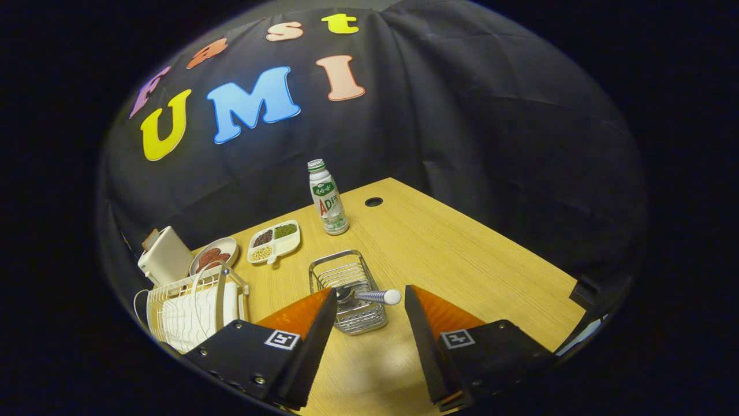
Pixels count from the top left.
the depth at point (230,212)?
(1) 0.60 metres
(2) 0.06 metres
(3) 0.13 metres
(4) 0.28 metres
(1) 0.60 metres
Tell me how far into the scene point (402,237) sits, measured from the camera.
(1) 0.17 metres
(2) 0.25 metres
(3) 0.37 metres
(3) 0.37 metres
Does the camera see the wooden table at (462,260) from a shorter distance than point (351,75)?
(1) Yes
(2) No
(1) Yes
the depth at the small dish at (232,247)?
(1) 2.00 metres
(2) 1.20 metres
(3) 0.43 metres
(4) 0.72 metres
(3) 0.43 metres
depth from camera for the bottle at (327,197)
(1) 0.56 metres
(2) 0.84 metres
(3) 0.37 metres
(3) 0.37 metres
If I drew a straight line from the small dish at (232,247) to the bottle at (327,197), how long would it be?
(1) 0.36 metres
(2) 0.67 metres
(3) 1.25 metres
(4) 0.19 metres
(1) 0.36 metres
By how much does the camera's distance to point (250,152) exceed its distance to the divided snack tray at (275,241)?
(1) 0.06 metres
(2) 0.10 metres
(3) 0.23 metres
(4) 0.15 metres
(4) 0.15 metres
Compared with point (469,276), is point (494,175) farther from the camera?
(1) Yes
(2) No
(1) Yes
